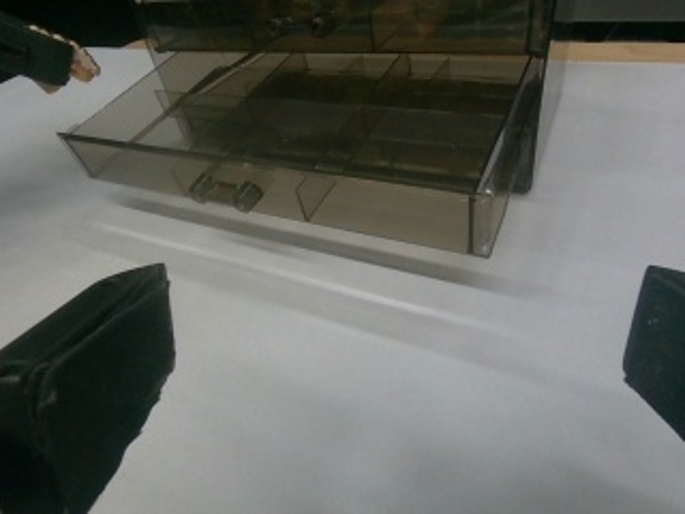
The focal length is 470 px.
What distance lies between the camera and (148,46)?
28.8 centimetres

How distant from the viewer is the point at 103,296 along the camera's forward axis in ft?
0.230

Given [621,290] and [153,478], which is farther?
[621,290]

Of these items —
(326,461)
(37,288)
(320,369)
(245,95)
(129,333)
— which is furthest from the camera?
(245,95)

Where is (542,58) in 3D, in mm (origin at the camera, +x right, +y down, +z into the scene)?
(86, -85, 196)

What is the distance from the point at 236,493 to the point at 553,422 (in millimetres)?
105

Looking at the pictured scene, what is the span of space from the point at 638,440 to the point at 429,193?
0.336ft

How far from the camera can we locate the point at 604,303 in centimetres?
18.2

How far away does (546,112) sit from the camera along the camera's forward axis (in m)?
0.241

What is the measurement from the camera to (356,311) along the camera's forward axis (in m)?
0.199

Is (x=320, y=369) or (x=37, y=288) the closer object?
(x=320, y=369)

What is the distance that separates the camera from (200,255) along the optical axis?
0.244 metres

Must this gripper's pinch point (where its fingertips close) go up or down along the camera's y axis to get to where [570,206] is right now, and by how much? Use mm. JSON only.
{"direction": "up", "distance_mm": 31}

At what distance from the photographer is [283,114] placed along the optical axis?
276 mm

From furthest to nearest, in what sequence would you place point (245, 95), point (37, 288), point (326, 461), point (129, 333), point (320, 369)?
point (245, 95)
point (37, 288)
point (320, 369)
point (326, 461)
point (129, 333)

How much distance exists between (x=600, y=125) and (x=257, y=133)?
8.26 inches

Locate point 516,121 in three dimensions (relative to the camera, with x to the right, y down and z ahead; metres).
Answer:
(0.074, -0.057, 0.194)

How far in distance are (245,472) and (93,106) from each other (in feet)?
1.352

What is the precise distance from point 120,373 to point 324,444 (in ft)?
0.343

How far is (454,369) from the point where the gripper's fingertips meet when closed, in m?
0.075

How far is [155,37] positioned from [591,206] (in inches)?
10.42

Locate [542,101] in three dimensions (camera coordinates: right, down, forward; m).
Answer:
(0.093, -0.072, 0.213)

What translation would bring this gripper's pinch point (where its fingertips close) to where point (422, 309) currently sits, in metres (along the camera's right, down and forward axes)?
(0.023, 0.015, 0.082)

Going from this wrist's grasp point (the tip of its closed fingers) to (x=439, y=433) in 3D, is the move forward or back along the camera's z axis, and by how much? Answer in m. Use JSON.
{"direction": "forward", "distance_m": 0.041}

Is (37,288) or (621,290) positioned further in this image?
(37,288)

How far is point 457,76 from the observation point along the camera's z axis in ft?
0.713

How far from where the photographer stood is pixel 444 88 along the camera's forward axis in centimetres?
22.4
